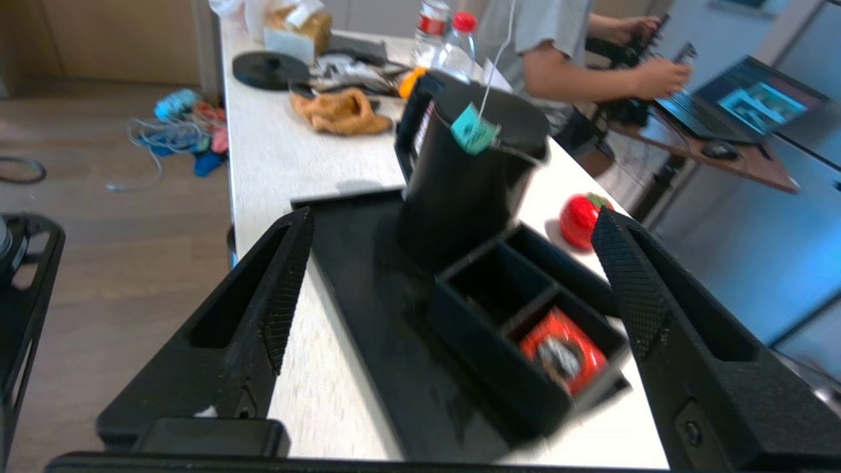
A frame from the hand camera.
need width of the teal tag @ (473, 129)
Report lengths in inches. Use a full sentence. A grasp on the teal tag @ (473, 129) requires a jaw opening of about 1.5 inches.
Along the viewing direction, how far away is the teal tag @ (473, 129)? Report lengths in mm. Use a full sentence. The camera sees the teal tag @ (473, 129) at a depth of 370 millimetres.
